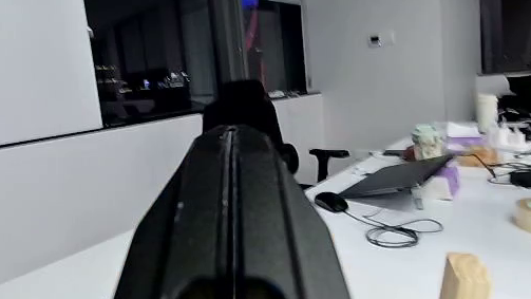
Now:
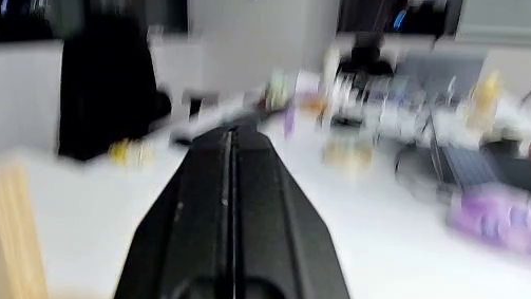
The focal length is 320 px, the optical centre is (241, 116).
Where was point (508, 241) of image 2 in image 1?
out of view
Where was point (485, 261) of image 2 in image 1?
out of view
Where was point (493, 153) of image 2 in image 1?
out of view
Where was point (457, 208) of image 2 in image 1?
out of view
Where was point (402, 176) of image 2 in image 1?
out of view
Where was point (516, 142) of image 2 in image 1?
out of view
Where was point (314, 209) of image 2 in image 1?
on the gripper
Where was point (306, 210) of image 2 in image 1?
on the gripper
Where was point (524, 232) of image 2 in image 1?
out of view
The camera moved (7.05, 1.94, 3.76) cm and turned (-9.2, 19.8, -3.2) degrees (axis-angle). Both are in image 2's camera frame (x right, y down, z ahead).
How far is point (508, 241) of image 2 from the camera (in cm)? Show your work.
Match in image 1: out of view, so can't triangulate
Depth ≈ 48.8 cm
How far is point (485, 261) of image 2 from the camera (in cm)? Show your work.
Match in image 1: out of view, so can't triangulate
Depth ≈ 47.8 cm
